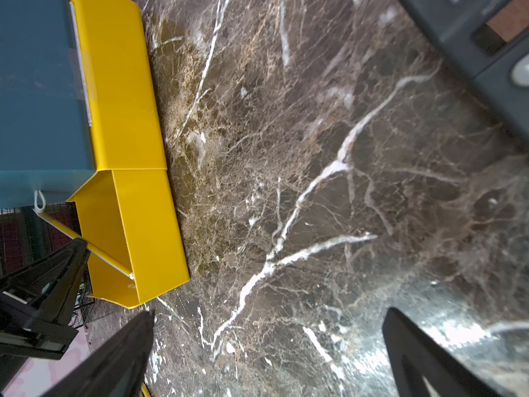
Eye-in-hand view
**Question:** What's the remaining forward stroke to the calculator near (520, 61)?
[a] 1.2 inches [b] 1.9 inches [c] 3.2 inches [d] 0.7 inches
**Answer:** [a] 1.2 inches

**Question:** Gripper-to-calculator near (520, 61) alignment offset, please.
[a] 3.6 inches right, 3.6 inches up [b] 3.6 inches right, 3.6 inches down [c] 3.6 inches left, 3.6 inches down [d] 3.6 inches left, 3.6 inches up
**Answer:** [a] 3.6 inches right, 3.6 inches up

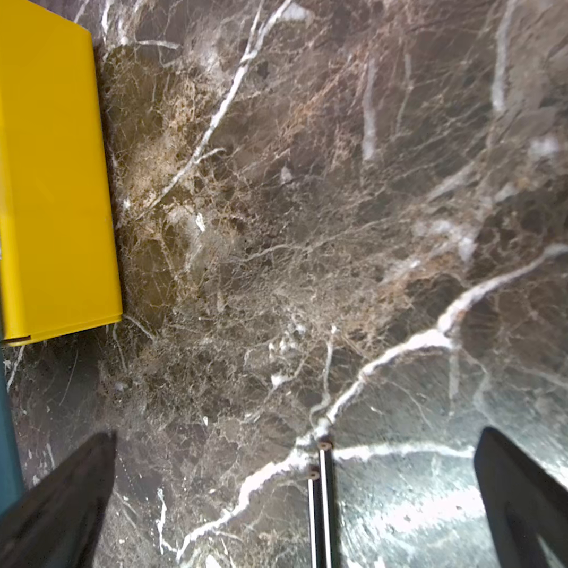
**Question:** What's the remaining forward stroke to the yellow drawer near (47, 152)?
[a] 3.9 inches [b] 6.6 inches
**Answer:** [b] 6.6 inches

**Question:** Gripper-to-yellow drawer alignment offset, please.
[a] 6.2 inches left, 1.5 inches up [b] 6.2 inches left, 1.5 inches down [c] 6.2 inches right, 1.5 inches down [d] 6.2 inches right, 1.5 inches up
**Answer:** [a] 6.2 inches left, 1.5 inches up

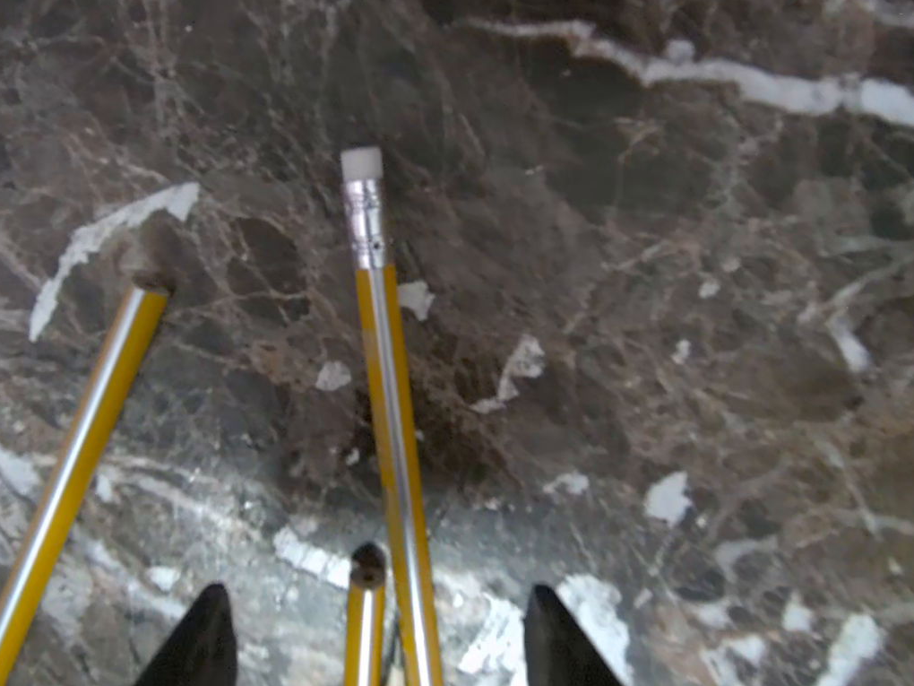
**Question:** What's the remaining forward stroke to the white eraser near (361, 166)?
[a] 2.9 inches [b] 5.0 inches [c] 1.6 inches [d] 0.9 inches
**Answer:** [c] 1.6 inches

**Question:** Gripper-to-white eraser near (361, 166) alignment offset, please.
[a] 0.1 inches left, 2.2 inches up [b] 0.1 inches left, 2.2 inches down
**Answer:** [a] 0.1 inches left, 2.2 inches up

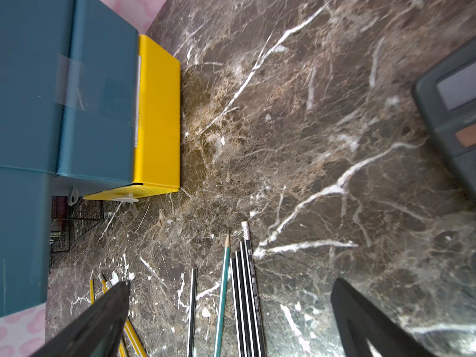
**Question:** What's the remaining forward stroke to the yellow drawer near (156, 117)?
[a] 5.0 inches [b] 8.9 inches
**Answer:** [b] 8.9 inches

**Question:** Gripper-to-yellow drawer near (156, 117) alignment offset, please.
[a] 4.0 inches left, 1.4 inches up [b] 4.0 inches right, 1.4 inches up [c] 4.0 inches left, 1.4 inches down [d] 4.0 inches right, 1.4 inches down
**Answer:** [a] 4.0 inches left, 1.4 inches up

